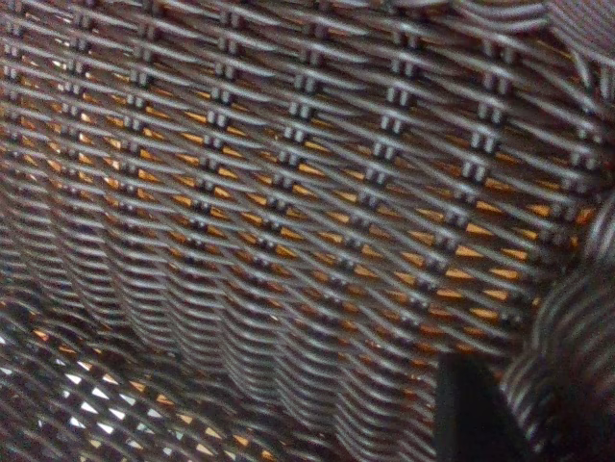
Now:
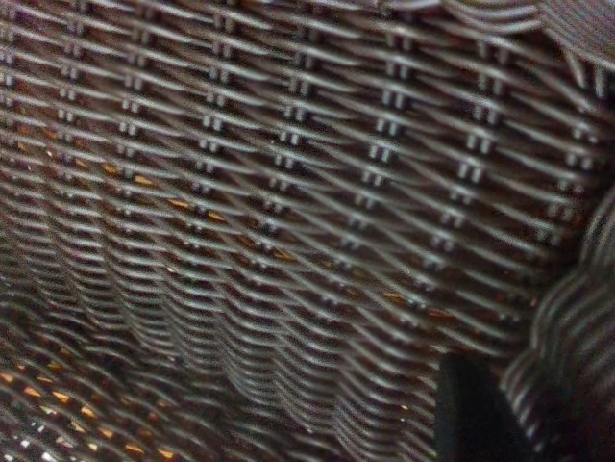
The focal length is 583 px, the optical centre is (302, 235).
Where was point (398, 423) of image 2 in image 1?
on the gripper
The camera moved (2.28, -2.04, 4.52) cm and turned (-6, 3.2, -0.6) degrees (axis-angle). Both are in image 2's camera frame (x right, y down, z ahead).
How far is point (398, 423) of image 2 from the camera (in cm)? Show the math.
Same point in image 1: it moves with the camera, so can't triangulate
Depth by eye ~ 9.4 cm
